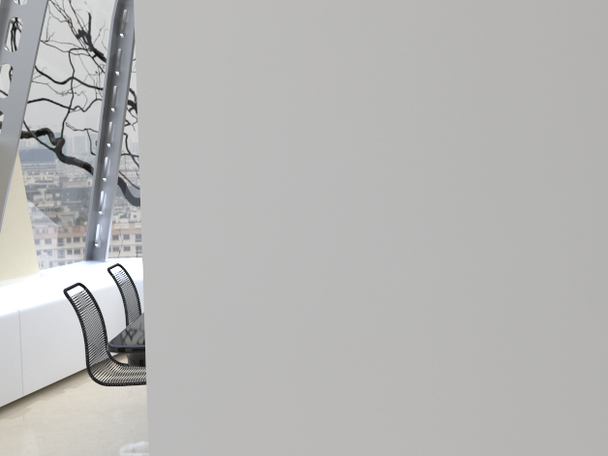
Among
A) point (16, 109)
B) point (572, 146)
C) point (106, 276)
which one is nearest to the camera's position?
point (572, 146)

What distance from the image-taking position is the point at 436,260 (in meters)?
0.26

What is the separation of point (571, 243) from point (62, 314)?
19.8 ft

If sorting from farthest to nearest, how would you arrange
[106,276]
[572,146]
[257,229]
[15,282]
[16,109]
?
[106,276]
[15,282]
[16,109]
[257,229]
[572,146]

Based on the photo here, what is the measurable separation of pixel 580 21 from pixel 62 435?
4.99m

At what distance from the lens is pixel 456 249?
263mm

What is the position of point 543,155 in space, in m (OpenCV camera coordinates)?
(0.07, -0.02, 0.25)

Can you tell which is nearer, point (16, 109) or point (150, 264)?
point (150, 264)

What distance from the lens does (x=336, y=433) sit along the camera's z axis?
274 mm

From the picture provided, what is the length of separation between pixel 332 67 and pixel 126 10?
6.79 m

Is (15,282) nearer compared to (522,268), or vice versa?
(522,268)

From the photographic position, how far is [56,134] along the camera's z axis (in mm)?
6392

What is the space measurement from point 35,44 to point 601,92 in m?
5.47

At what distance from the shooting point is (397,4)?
261 millimetres

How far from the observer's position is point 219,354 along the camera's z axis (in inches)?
11.1

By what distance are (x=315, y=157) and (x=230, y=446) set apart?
10 cm

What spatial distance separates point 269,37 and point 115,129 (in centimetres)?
688

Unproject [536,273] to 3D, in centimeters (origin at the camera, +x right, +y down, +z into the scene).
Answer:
(7, 1, 26)

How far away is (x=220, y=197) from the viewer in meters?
0.28

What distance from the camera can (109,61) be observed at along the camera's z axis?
6.81m

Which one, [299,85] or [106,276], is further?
[106,276]

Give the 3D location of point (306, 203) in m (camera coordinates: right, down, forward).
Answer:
(0.00, -0.01, 0.27)

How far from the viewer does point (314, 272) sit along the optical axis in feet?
0.89
